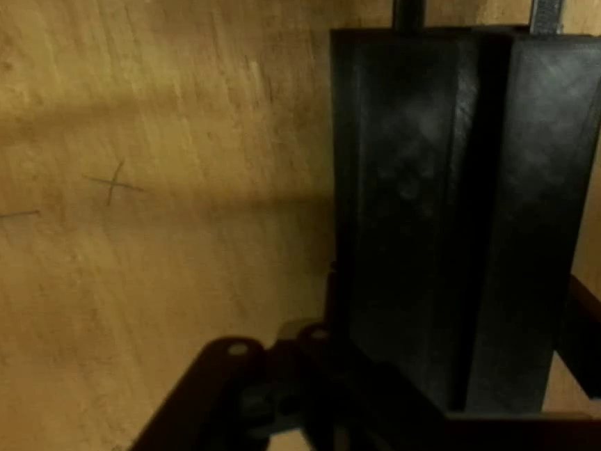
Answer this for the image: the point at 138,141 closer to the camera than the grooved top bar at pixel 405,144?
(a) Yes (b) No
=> b
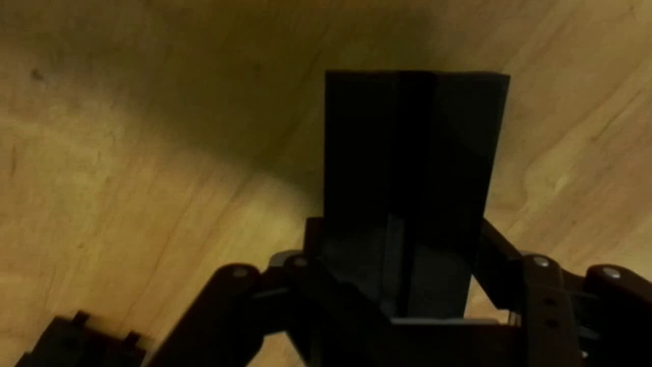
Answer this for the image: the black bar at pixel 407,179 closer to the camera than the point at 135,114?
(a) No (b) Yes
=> b
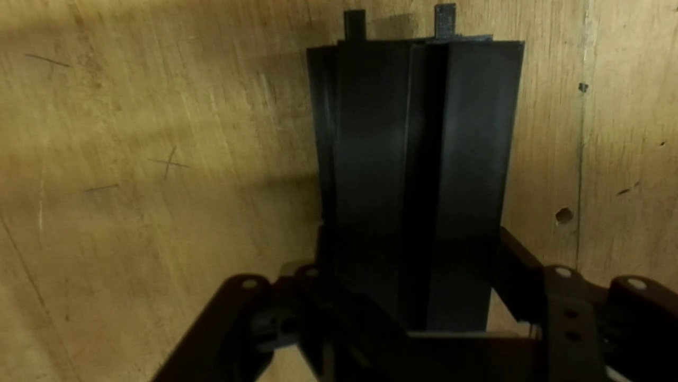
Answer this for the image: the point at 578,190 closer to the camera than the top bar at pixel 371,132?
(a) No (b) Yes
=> a
